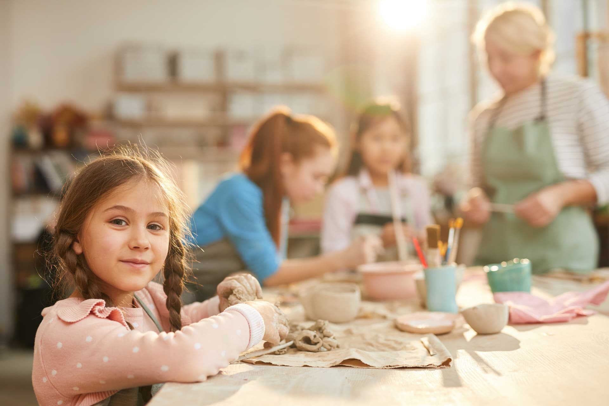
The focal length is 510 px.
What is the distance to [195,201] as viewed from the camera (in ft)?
14.3

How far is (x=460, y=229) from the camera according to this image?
10.8 ft

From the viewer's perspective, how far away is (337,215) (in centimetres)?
206

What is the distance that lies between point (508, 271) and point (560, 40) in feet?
7.21

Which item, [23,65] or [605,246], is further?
[23,65]

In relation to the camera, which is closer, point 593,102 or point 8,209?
point 593,102

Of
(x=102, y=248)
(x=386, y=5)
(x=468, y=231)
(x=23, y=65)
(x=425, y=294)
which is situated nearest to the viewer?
(x=102, y=248)

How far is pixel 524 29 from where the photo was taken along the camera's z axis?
1.65m

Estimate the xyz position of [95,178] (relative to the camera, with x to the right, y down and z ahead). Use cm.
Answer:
(-32, -4, 78)

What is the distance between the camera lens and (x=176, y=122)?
4875 mm

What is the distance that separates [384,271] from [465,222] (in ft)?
6.80

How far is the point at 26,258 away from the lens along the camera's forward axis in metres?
4.32

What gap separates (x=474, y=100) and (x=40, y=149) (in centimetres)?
369

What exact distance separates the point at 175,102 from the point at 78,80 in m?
0.91

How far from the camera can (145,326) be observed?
84 cm

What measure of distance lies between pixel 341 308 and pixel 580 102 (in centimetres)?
114

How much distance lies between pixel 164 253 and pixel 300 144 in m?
0.97

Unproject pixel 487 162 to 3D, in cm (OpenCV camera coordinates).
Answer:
(66, -14, 183)

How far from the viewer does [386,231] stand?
5.93 feet

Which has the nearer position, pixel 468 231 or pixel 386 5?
pixel 468 231

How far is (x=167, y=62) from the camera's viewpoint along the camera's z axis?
4.81m

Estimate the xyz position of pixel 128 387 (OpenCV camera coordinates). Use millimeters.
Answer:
(-233, 244, 674)

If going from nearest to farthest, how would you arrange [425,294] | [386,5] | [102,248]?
[102,248]
[425,294]
[386,5]
